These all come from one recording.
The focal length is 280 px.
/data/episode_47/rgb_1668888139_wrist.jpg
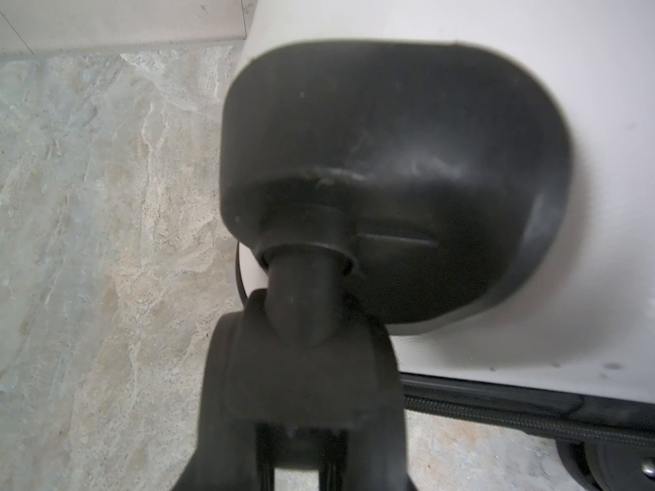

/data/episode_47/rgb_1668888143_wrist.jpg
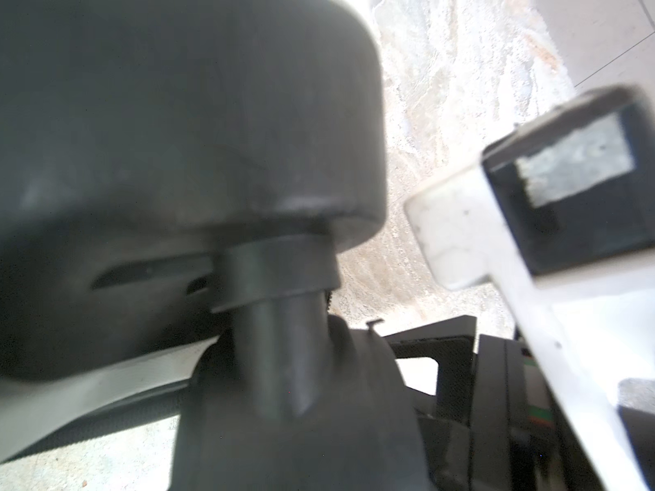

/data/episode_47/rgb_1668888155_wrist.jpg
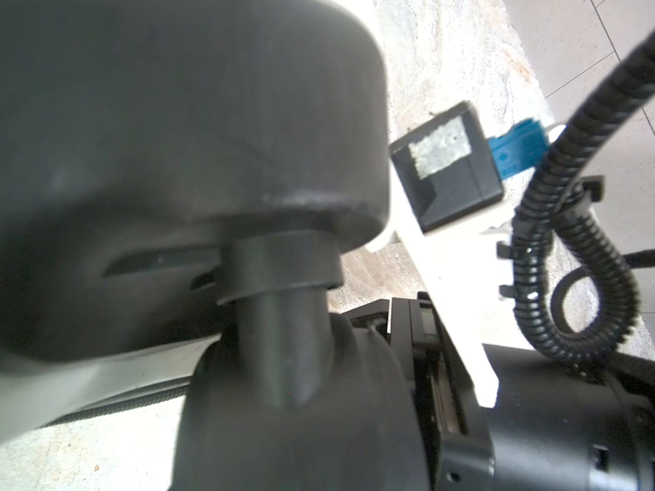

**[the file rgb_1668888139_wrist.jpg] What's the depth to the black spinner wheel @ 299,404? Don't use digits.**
five centimetres

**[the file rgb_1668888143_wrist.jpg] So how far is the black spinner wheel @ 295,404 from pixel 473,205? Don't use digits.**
six centimetres

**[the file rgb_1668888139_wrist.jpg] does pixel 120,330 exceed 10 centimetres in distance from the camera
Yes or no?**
yes

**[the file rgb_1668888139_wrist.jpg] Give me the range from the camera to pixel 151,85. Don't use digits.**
thirty-two centimetres

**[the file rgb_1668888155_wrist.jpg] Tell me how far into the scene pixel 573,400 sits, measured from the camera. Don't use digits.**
eleven centimetres

